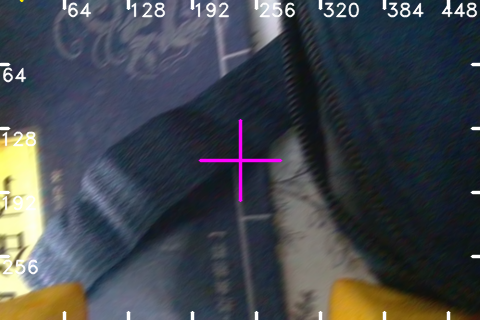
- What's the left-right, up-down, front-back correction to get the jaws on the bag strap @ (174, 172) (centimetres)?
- 1.0 centimeters to the left, 2.4 centimeters up, 2.6 centimeters forward.
